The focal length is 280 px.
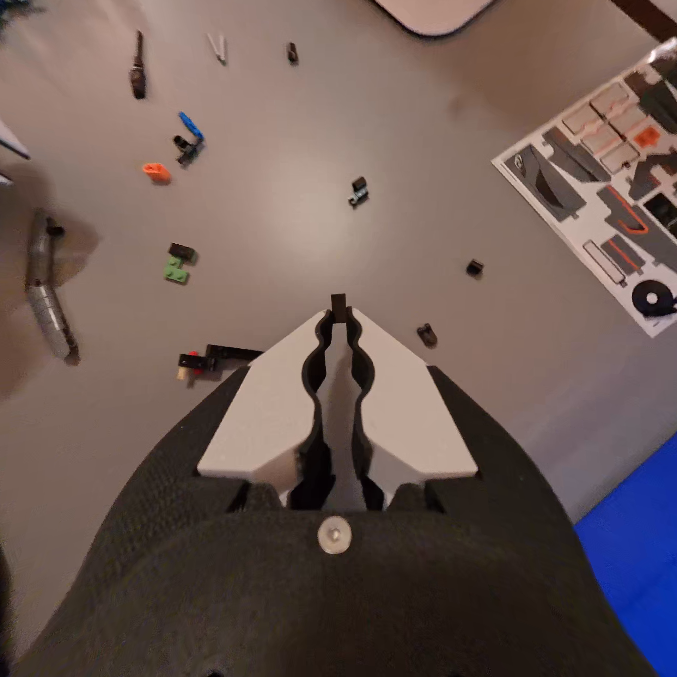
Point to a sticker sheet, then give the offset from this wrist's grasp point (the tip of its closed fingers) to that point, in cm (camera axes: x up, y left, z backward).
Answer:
(608, 205), offset (7.3, -17.7, -3.4)

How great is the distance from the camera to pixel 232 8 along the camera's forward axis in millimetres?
227

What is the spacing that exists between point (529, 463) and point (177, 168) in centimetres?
26.8

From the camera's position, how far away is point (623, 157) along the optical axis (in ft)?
0.625

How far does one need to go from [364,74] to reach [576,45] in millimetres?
152

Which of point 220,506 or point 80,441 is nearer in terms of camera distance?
point 220,506

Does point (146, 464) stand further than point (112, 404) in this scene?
No

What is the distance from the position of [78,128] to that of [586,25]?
15.23 inches

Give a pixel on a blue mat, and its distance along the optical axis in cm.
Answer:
(630, 531), 13.4 cm

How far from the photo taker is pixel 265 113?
0.698ft

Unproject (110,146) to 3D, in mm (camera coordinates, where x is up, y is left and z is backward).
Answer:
(146, 174, -216)

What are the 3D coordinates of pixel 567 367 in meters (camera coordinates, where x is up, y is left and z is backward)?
(-0.018, -0.141, -0.174)

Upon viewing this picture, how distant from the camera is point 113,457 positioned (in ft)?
0.599

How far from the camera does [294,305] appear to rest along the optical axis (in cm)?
19.1

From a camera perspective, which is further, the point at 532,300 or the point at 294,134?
the point at 294,134

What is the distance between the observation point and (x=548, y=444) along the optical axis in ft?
0.554

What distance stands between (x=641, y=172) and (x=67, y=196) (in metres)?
0.405

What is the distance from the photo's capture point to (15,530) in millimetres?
179

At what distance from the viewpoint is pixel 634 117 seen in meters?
0.194
